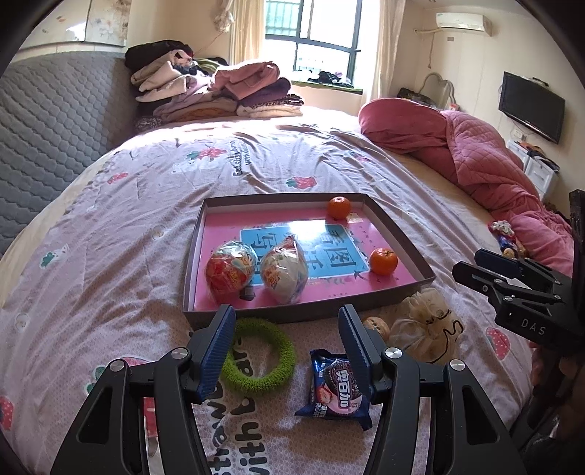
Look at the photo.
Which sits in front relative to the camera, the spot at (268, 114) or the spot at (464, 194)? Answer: The spot at (464, 194).
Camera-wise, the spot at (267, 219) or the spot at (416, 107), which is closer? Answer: The spot at (267, 219).
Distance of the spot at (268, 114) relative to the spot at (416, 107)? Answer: 74.7 centimeters.
